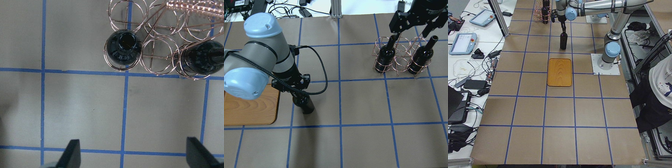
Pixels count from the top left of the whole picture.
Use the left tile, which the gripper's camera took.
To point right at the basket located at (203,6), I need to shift 3 inches to the right and 5 inches up.
